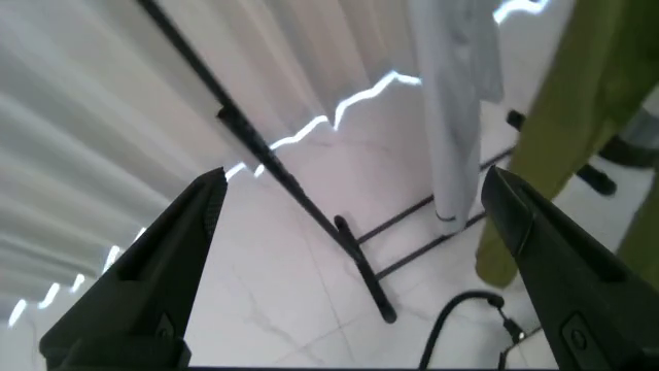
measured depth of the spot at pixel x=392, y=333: 956 mm.
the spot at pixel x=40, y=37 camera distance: 922 mm.
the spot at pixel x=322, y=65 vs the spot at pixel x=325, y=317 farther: The spot at pixel x=322, y=65.
